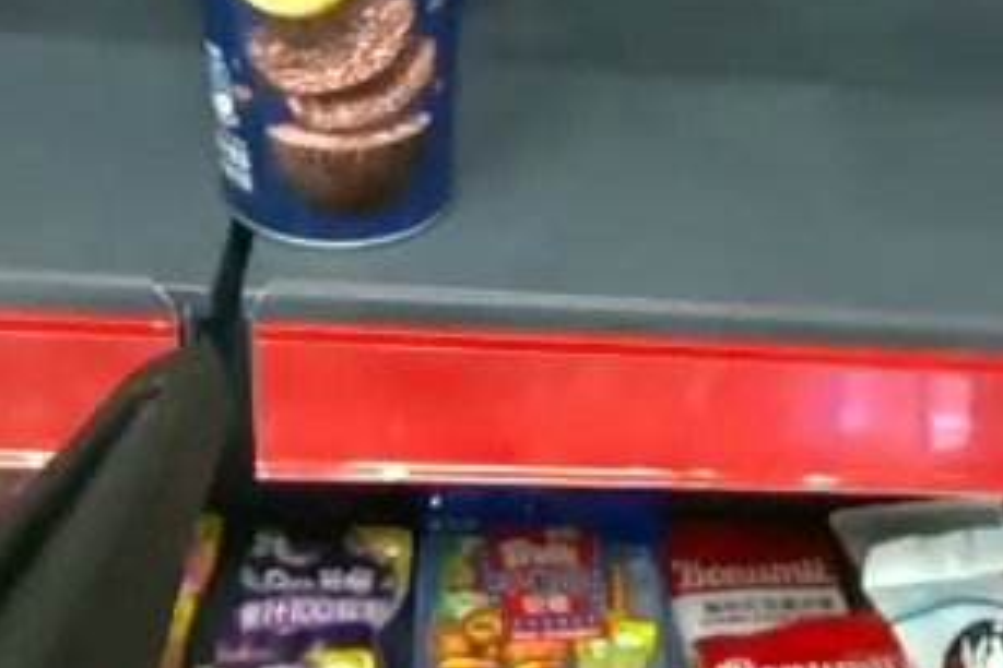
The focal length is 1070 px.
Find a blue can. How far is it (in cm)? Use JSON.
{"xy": [326, 21], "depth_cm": 24.4}
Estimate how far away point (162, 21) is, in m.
0.362
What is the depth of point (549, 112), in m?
0.350
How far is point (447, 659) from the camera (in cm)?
63.1
